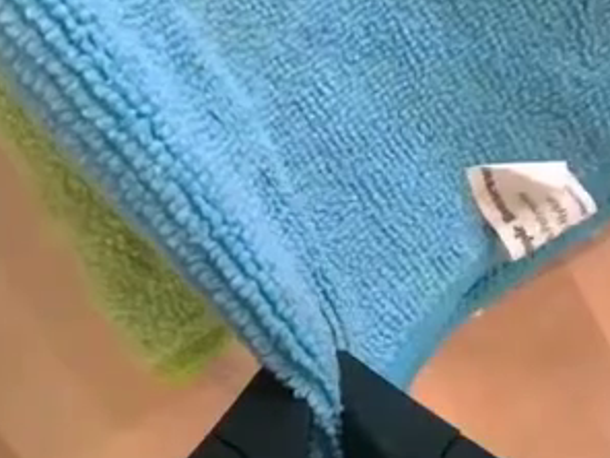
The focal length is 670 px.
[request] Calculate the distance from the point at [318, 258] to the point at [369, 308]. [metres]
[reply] 0.017
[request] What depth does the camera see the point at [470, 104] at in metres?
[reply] 0.161
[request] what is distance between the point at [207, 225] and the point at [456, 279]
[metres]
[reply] 0.086
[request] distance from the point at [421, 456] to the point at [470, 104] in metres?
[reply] 0.108
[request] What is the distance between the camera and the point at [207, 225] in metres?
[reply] 0.094
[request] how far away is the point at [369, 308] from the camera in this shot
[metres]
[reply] 0.154
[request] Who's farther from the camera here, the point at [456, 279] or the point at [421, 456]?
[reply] point at [456, 279]
